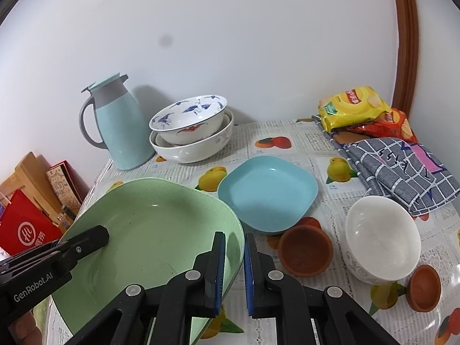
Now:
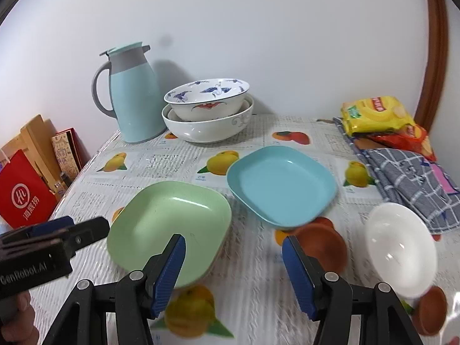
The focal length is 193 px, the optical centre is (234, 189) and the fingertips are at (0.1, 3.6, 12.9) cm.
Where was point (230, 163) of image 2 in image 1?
[220, 179]
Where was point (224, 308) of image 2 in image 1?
[232, 308]
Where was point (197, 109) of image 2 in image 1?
[182, 133]
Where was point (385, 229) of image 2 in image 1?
[366, 221]
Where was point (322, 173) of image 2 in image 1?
[303, 176]
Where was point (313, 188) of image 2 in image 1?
[296, 192]
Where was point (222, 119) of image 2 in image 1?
[206, 139]
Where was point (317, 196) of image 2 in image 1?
[301, 198]
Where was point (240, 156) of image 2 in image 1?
[228, 171]
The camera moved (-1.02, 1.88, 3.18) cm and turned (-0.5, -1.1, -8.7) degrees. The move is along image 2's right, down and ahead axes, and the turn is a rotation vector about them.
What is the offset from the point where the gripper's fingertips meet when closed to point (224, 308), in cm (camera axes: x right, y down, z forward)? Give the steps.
Same point in image 1: (232, 308)
Lens distortion: too large to triangulate
Estimated depth: about 17.3 cm
Right of the camera: about -1.0 cm
Down from the camera: about 12.4 cm
Offset = (right, down, depth) - fingertips = (-1.0, 12.4, 17.3) - (0.1, 3.6, 12.9) = (-1.1, 8.8, 4.4) cm
Between the fingers? no
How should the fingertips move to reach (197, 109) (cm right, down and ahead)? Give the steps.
Same point in image 1: (182, 133)
Lens distortion: too large to triangulate
Estimated depth: about 31.6 cm
Right of the camera: about -6.4 cm
Down from the camera: about -14.1 cm
Offset = (right, down, depth) - fingertips = (-6.4, -14.1, 31.6) - (0.1, 3.6, 12.9) = (-6.5, -17.7, 18.7) cm
Between the fingers? no
